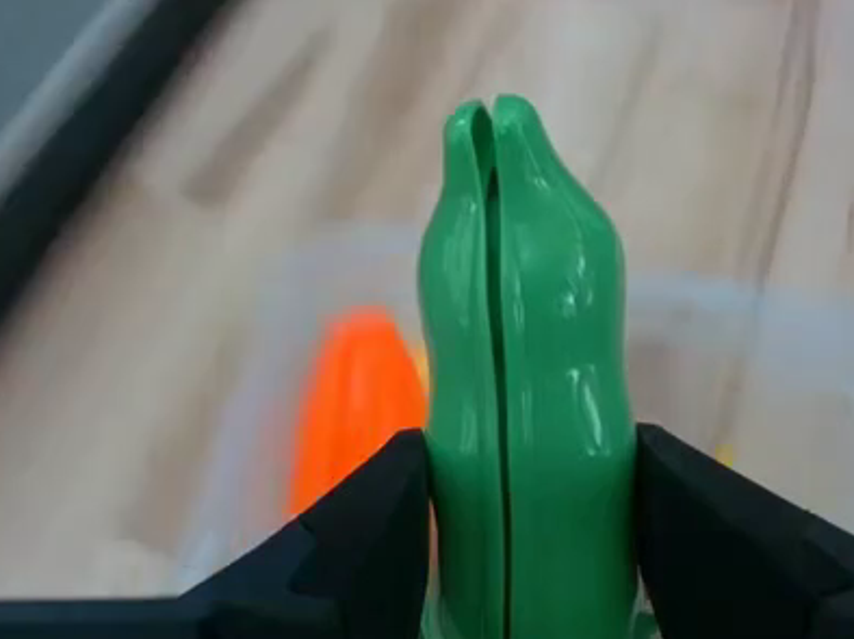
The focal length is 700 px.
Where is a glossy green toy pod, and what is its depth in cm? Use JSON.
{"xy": [538, 631], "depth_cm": 9.0}
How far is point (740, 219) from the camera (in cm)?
26.9
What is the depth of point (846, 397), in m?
0.24
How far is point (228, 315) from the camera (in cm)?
24.7
